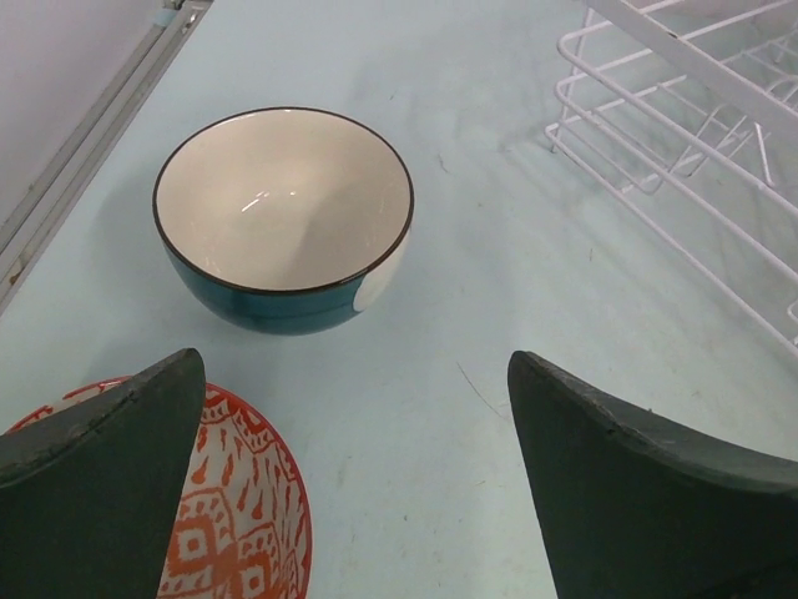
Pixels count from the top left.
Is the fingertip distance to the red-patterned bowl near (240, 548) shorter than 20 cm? yes
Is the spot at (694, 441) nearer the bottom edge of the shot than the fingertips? yes
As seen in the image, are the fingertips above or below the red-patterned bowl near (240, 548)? above
